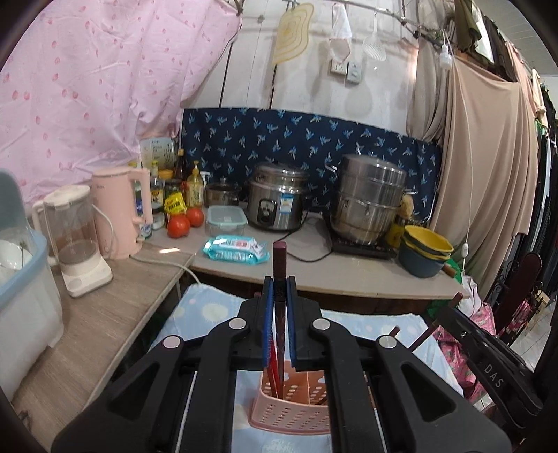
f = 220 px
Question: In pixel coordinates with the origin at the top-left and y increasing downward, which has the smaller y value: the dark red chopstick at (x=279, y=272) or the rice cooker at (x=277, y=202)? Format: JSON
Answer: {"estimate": "the rice cooker"}

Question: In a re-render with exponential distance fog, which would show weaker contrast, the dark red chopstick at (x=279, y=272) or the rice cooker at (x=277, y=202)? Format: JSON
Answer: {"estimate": "the rice cooker"}

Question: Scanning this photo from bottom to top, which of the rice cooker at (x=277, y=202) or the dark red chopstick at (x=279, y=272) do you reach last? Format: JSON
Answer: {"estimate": "the rice cooker"}

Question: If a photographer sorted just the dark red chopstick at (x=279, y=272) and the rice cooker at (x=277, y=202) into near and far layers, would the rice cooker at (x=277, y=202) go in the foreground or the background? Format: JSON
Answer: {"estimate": "the background"}

